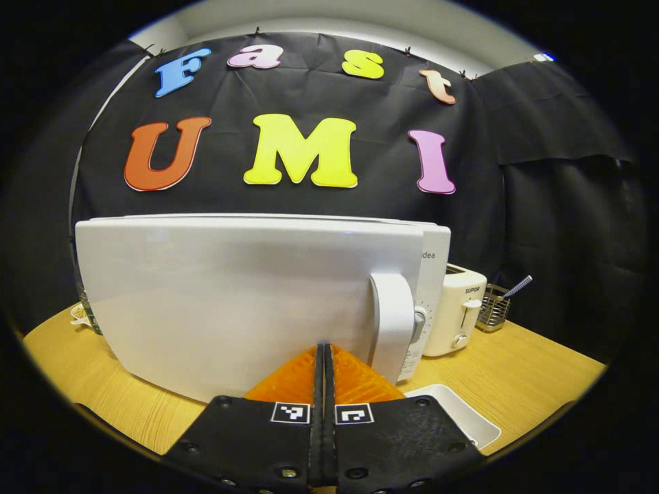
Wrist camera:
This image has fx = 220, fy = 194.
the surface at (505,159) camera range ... 0.64 m
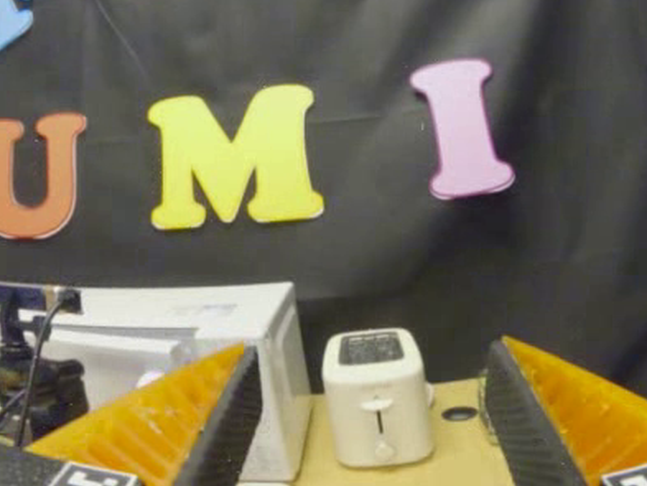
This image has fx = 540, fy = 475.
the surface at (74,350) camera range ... 0.57 m
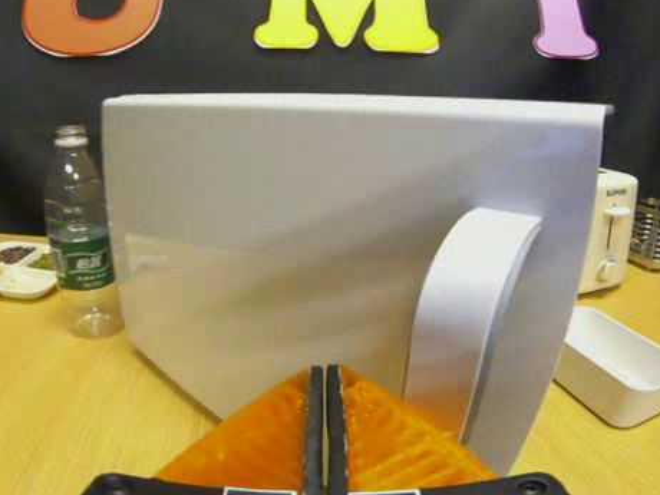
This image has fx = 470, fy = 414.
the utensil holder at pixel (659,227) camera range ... 0.51 m
